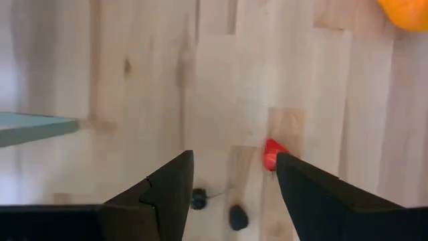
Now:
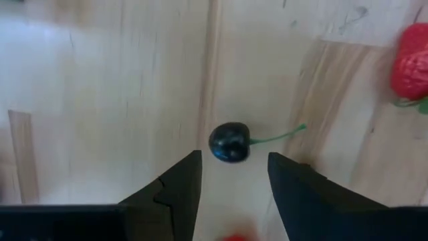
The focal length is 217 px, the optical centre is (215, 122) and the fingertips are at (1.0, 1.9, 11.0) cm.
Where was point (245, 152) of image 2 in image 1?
[204, 203]
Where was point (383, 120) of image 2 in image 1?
[267, 184]
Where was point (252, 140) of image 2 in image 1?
[207, 196]
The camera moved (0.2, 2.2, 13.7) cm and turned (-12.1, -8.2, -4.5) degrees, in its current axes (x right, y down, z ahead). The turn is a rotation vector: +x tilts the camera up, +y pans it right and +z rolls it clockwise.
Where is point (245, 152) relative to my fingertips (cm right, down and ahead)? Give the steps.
Match in image 1: (204, 203)
Lens distortion: small, but the parallax is too slight for a reliable depth
Depth ≈ 12.2 cm
Right of the camera = (x − centre x) × depth ÷ focal length = (245 − 215) × 12.2 ÷ 217 = 1.7 cm
Down from the camera = (y − centre y) × depth ÷ focal length = (152 − 122) × 12.2 ÷ 217 = 1.7 cm
Offset = (right, down, depth) − fingertips = (1.7, 1.7, 12.2) − (1.0, 1.9, 11.0) = (0.7, -0.2, 1.2) cm
Between the fingers? maybe
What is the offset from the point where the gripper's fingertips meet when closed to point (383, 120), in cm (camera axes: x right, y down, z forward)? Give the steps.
Match in image 1: (267, 184)
Lens distortion: small
With the camera's turn undone = (267, 184) rotated by (12.1, 8.2, 4.5) degrees = (295, 143)
Shift in x = 295 − 383 = -88 px
Pixels from centre = 295 − 215 = 80 px
Depth = (focal length × move right − pixels from centre × move ahead) ÷ shift = (217 × 0.2 − 80 × 13.7) ÷ (-88) = (43.4 − 1096) ÷ (-88) = -1052.6 ÷ (-88) = 12.0 cm
Right of the camera = (x − centre x) × depth ÷ focal length = (383 − 215) × 12.0 ÷ 217 = 9.3 cm
Down from the camera = (y − centre y) × depth ÷ focal length = (120 − 122) × 12.0 ÷ 217 = -0.1 cm
Offset = (right, down, depth) − fingertips = (9.3, -0.1, 12.0) − (1.0, 1.9, 11.0) = (8.3, -2.0, 1.0) cm
Between the fingers? no
